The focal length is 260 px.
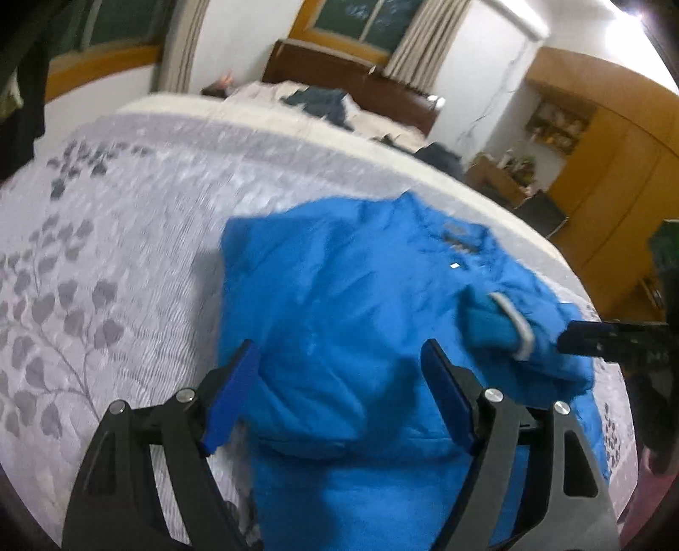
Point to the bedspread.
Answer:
(106, 254)

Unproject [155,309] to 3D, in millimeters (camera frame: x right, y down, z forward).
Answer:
(-121, 19, 138)

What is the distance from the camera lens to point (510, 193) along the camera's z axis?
2012 mm

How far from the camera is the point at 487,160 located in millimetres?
2382

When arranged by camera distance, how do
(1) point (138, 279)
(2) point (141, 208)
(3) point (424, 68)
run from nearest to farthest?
(1) point (138, 279)
(2) point (141, 208)
(3) point (424, 68)

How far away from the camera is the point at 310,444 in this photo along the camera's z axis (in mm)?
97

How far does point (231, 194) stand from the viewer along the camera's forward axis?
239mm

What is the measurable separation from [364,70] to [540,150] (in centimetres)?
221.2

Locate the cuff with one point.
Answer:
(514, 326)

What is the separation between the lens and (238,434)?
0.113 meters

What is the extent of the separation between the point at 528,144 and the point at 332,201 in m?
3.490

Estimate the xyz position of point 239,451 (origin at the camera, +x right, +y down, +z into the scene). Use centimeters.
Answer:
(-5.3, 8.9, 10.7)

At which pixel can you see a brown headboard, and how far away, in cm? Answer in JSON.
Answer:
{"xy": [352, 72], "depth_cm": 197.2}

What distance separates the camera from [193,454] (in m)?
0.048

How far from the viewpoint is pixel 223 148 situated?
0.976 ft

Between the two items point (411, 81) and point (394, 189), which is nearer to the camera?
point (394, 189)

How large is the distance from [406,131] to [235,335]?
254.6cm

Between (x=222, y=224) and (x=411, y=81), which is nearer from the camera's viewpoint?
(x=222, y=224)

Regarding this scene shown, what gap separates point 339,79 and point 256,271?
2756mm

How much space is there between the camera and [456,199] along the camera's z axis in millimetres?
496
